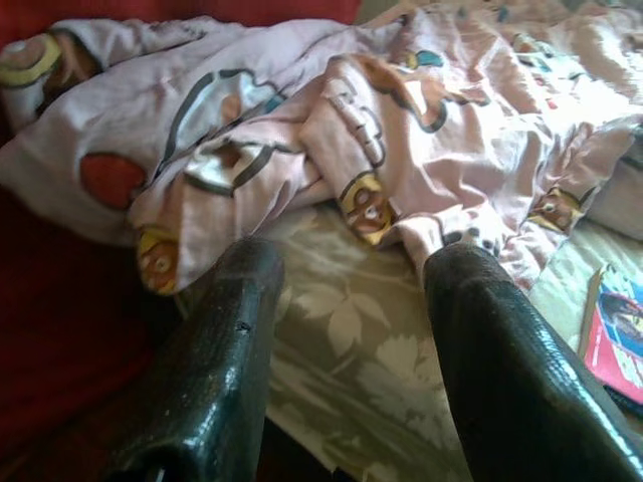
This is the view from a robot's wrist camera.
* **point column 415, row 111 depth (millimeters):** 446
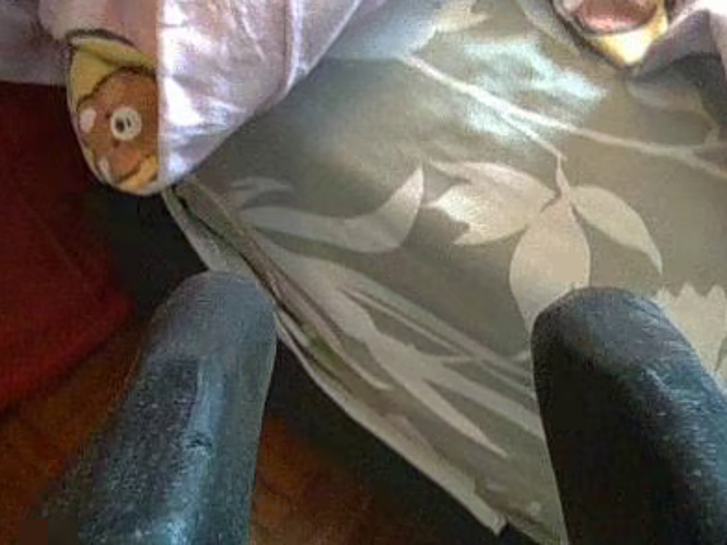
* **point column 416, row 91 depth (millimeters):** 301
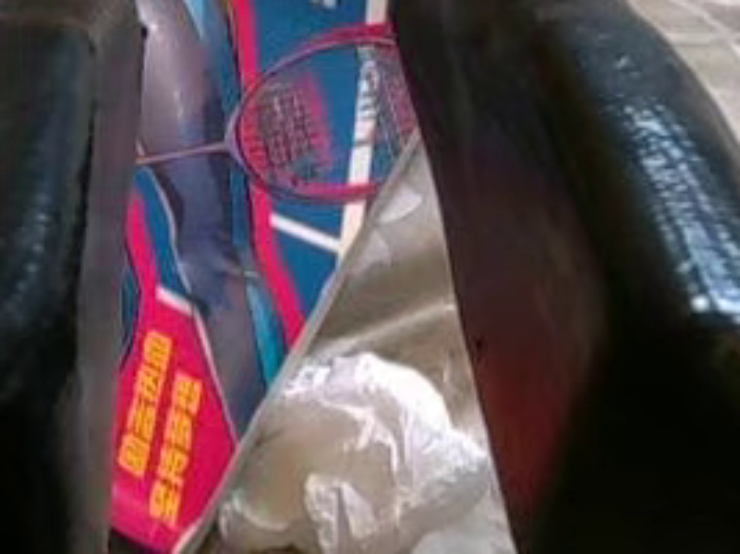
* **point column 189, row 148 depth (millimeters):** 256
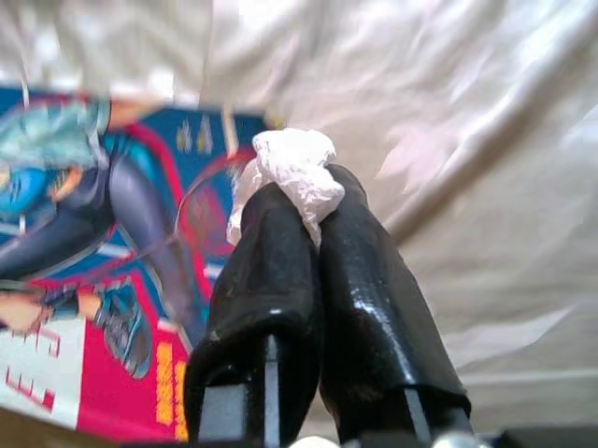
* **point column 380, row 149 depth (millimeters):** 193
